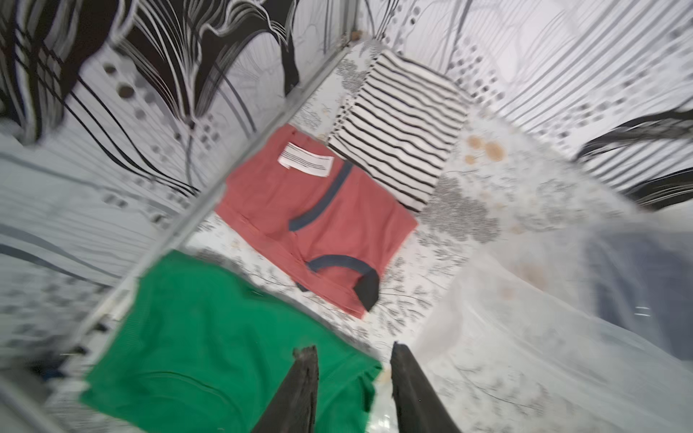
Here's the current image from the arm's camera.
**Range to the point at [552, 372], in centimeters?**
35.2 centimeters

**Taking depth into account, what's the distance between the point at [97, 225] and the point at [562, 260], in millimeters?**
663 millimeters

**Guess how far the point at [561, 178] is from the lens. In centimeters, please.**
45.7 centimeters

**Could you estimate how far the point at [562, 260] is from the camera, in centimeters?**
40.5 centimeters

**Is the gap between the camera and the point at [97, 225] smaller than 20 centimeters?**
no

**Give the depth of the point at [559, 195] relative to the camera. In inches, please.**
17.4 inches

